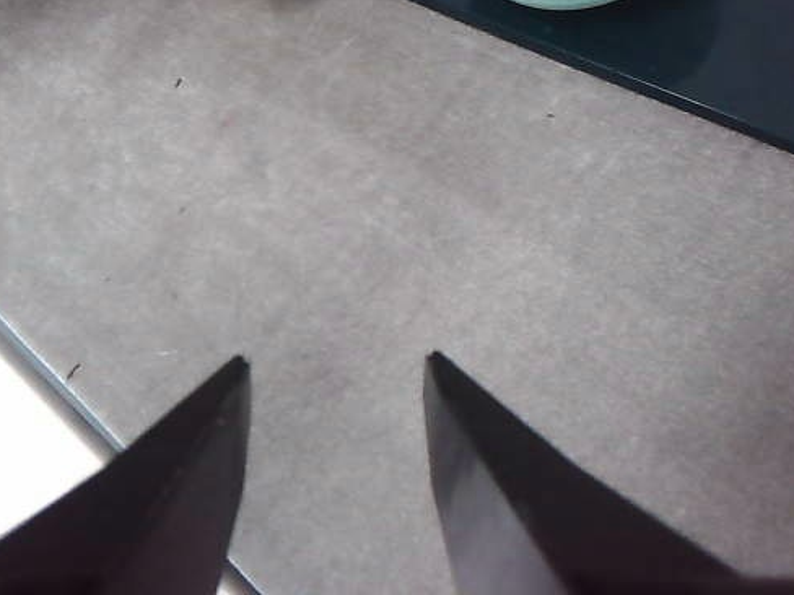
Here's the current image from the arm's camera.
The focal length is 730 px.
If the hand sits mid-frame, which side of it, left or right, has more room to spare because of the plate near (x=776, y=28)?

Left.

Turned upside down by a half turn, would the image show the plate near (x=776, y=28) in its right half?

No.

